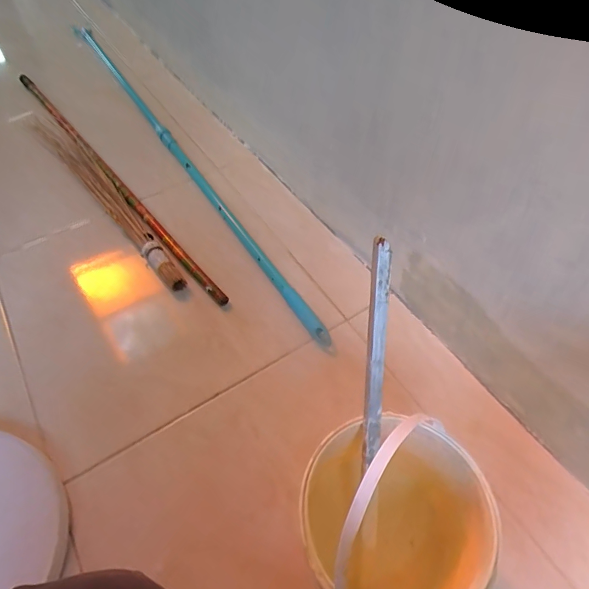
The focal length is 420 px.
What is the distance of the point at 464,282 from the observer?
596mm

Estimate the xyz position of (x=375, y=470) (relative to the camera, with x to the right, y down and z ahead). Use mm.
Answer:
(62, 134, 319)

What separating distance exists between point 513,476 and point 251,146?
865 millimetres

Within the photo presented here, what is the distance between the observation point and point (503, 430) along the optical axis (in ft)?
2.005

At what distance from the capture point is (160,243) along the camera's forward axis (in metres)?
0.836

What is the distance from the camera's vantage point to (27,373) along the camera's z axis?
688 mm

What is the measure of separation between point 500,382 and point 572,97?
412mm

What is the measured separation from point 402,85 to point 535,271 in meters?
0.280

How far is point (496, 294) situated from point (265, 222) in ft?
1.525

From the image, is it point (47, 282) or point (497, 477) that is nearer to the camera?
point (497, 477)

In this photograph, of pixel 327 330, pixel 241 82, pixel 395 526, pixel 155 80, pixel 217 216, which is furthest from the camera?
pixel 155 80

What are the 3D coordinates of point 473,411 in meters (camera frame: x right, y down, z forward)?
(0.271, 0.176, 0.634)

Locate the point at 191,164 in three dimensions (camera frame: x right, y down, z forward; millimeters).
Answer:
(-235, -297, 959)

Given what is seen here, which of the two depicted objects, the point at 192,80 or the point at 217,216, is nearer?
the point at 217,216

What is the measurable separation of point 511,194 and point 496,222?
43 millimetres

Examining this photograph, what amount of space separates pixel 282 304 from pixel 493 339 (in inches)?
13.50

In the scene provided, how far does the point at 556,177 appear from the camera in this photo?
40.9 cm

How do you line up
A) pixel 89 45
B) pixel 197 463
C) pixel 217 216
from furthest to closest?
pixel 89 45 → pixel 217 216 → pixel 197 463

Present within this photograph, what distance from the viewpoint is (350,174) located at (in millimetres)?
731

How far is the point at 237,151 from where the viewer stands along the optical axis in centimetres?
100.1

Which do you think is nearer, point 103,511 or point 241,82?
point 103,511

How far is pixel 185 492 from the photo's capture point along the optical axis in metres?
0.582

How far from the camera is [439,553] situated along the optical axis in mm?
509
